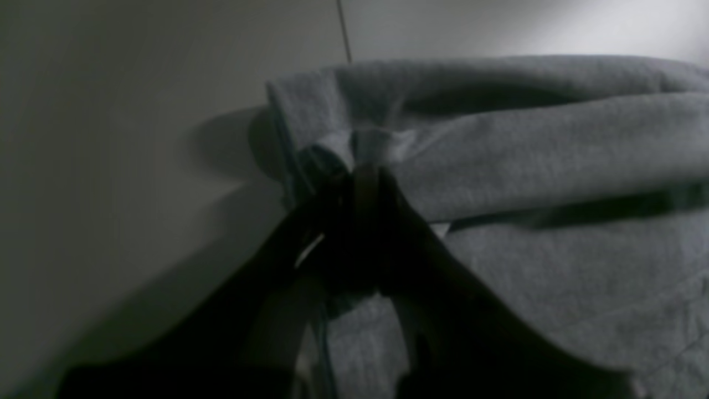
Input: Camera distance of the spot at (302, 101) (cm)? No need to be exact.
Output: 11cm.
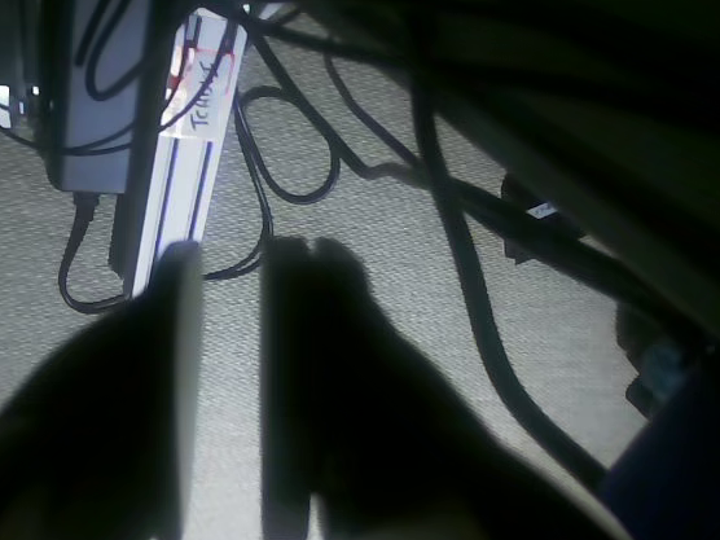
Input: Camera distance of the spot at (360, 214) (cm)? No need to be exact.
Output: 86cm.
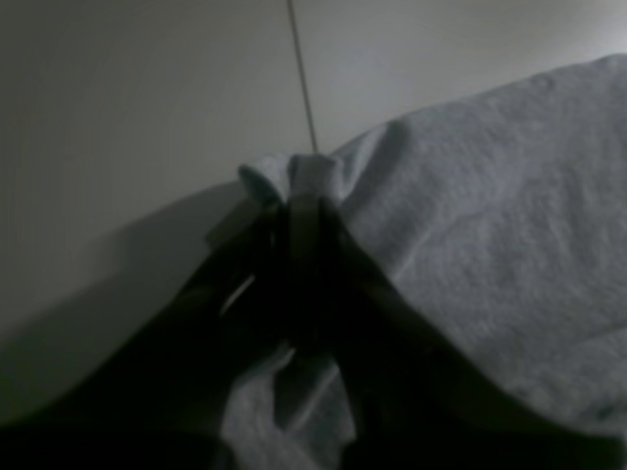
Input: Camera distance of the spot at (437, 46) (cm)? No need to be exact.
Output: 16cm.
